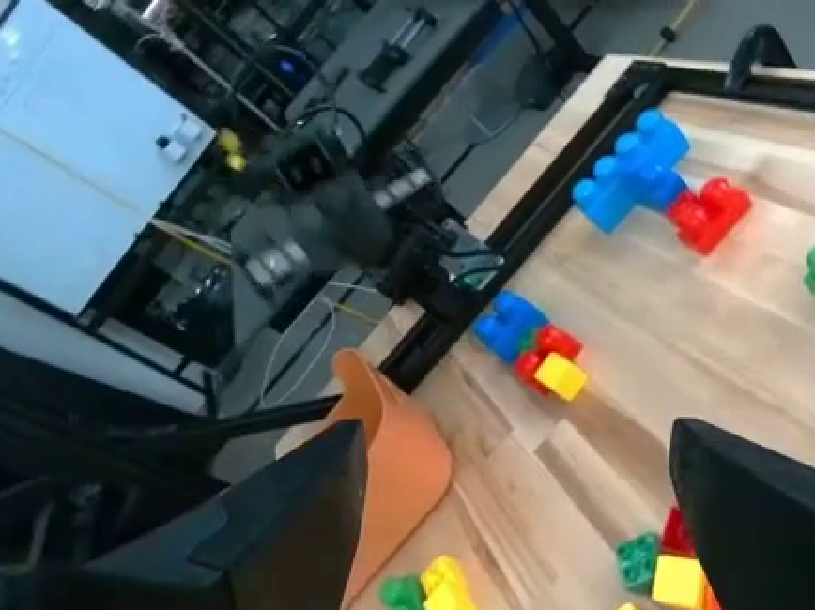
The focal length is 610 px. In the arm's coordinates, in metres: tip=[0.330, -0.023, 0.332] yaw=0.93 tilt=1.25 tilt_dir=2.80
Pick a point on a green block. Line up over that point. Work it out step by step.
Green block: pixel (637, 550)
Spot straight below the gripper: below the picture
Gap right in the picture ≈ -0.137 m
Gap up in the picture ≈ 0.134 m
Picture right, in the arm's axes = (cos(yaw), sin(yaw)) = (cos(0.93), sin(0.93)) = (0.598, 0.802)
Picture up, in the arm's axes = (-sin(yaw), cos(yaw)) = (-0.802, 0.598)
Move = gap right × picture right + gap up × picture up = -0.137 × (0.598, 0.802) + 0.134 × (-0.802, 0.598) = (-0.189, -0.030) m
Goal = tip + move = (0.330, -0.023) + (-0.189, -0.030) = (0.141, -0.053) m
Distance to move = √((-0.189)² + (-0.030)²) = 0.191 m
Lined up already (within 0.02 m)? 0.191 ≥ 0.02, so no
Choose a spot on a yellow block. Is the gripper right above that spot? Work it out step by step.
Yellow block: pixel (678, 584)
Spot straight below the gripper: below the picture
Gap right in the picture ≈ -0.111 m
Gap up in the picture ≈ 0.100 m
Picture right, in the arm's axes = (cos(yaw), sin(yaw)) = (cos(0.93), sin(0.93)) = (0.598, 0.802)
Picture up, in the arm's axes = (-sin(yaw), cos(yaw)) = (-0.802, 0.598)
Move = gap right × picture right + gap up × picture up = -0.111 × (0.598, 0.802) + 0.100 × (-0.802, 0.598) = (-0.147, -0.029) m
Goal = tip + move = (0.330, -0.023) + (-0.147, -0.029) = (0.183, -0.052) m
Distance to move = √((-0.147)² + (-0.029)²) = 0.150 m
Lined up (within 0.02 m)? 0.150 ≥ 0.02, so no
